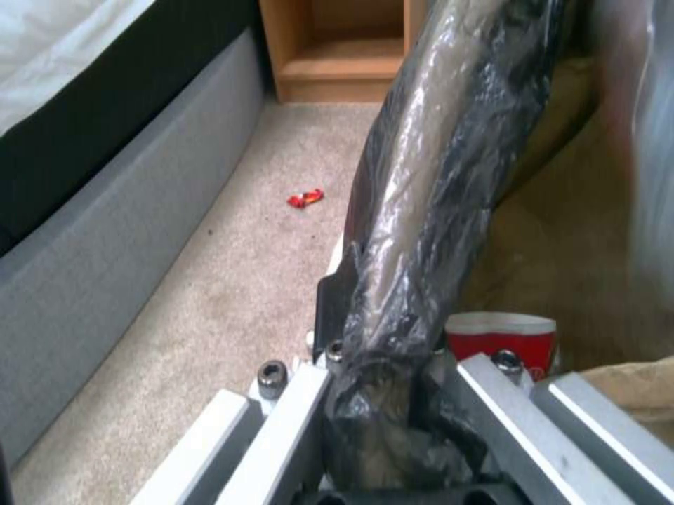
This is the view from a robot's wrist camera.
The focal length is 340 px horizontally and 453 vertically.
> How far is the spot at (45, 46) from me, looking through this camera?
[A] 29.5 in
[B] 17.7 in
B
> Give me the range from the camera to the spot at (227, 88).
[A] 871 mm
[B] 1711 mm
A
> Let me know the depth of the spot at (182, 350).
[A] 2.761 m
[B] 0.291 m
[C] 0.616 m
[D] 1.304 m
C
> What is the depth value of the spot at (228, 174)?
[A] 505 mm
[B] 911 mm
B
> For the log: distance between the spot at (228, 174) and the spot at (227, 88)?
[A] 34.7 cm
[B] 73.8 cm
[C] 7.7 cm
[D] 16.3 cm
D
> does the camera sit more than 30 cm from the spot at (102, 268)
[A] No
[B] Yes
B
